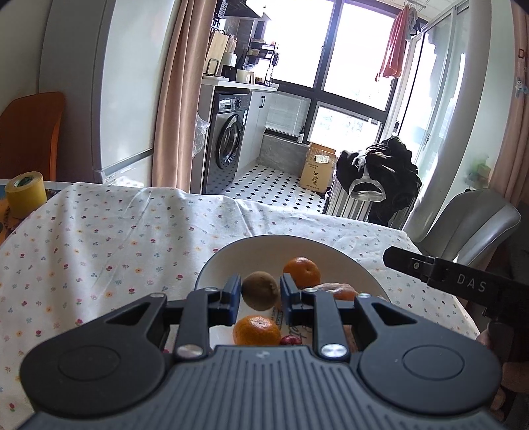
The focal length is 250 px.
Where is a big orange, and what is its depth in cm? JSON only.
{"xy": [304, 271], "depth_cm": 25.2}
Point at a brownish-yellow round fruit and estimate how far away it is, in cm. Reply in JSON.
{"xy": [256, 330], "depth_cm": 18.4}
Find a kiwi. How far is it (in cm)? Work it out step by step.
Pixel: (260, 290)
Opposite edges: (245, 301), (275, 281)
Size in pixels = √((275 - 245)² + (301 - 281)²) = 36 px
Actual size ≈ 2.1 cm
Distance from the camera = focal length · actual size / size in pixels = 250 · 2.1 / 36 = 14.6 cm
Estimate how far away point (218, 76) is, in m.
1.443
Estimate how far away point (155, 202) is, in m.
0.379
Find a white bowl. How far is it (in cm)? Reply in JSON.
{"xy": [268, 253], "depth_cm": 27.8}
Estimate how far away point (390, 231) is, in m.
0.471
